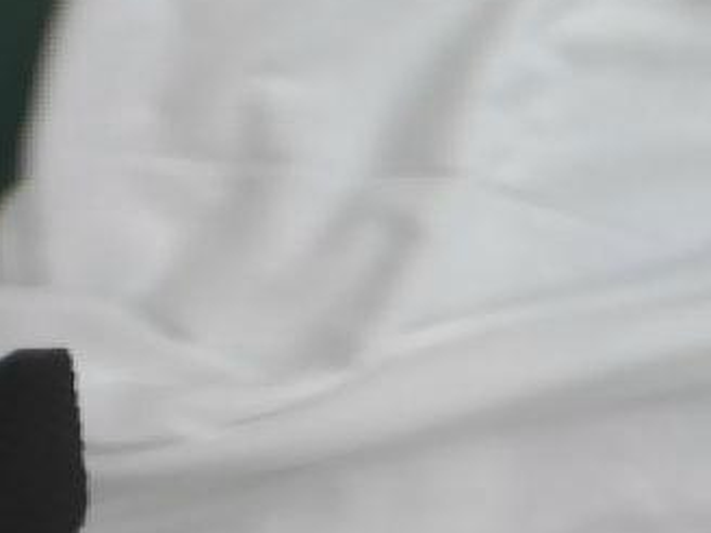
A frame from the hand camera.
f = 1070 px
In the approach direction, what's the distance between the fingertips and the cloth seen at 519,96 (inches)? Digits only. 8.7
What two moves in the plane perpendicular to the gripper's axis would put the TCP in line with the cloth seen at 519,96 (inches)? 0.8 to the right, 1.4 down
